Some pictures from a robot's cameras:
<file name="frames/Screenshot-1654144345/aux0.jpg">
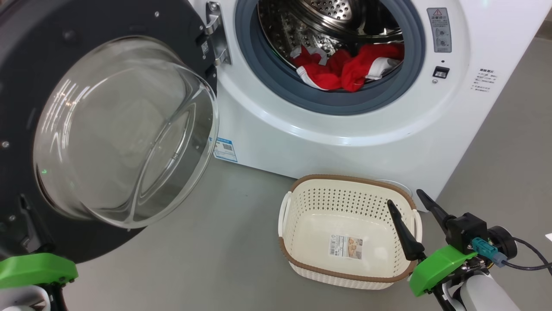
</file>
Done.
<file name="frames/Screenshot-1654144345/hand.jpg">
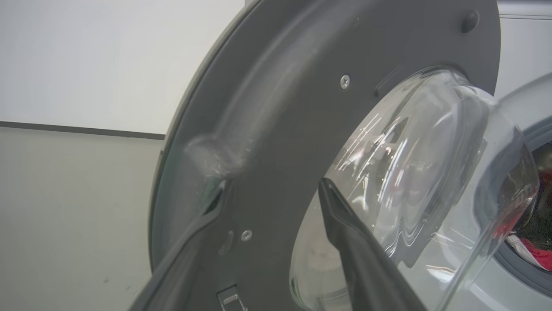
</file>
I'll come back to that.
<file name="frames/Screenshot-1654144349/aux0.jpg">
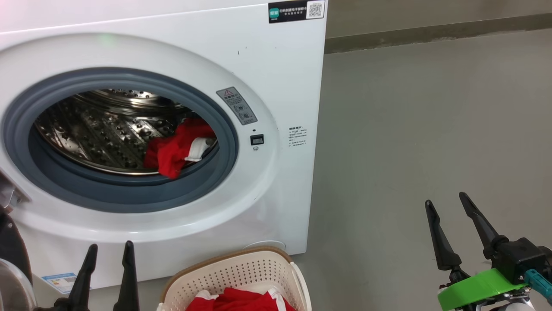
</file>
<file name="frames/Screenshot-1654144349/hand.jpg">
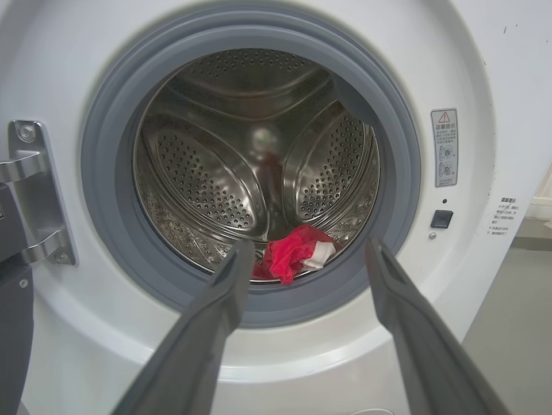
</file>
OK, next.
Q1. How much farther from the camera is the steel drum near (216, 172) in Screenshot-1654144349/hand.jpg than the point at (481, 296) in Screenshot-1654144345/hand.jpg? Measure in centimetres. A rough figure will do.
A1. 25 cm

